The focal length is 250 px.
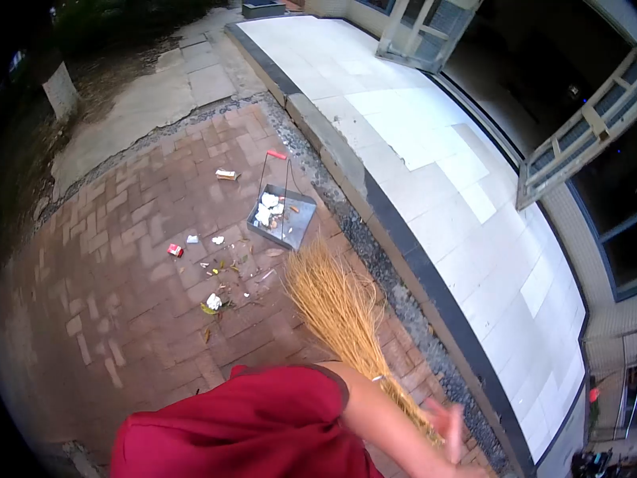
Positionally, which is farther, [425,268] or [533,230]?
[533,230]

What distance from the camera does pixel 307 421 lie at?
0.173 m

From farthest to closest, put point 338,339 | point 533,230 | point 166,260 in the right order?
point 533,230 > point 166,260 > point 338,339

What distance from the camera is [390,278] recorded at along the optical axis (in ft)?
4.504

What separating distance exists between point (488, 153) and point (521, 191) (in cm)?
47.5

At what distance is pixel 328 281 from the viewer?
79.7cm

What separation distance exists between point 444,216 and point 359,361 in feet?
4.233

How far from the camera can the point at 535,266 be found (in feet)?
4.665

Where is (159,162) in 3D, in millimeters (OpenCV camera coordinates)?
(-1146, -537, 1418)

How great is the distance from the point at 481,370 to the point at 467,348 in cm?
20.7

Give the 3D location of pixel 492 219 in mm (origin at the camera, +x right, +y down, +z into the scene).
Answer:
(1325, -150, 1524)

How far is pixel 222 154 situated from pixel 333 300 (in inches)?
53.07

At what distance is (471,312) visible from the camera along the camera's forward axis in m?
1.192

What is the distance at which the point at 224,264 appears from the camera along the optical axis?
127.1cm

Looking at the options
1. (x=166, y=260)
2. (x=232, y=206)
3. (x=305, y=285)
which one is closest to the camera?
(x=305, y=285)

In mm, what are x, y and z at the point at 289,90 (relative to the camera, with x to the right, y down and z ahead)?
(-250, -1169, 1671)

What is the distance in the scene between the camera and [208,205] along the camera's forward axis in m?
1.363

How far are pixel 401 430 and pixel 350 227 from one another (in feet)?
4.236

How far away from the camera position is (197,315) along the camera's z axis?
1137 mm

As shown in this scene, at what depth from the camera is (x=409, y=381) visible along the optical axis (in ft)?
3.774

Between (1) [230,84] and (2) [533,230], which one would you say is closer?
(2) [533,230]

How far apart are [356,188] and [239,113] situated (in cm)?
116.7

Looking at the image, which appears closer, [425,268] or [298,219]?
[425,268]
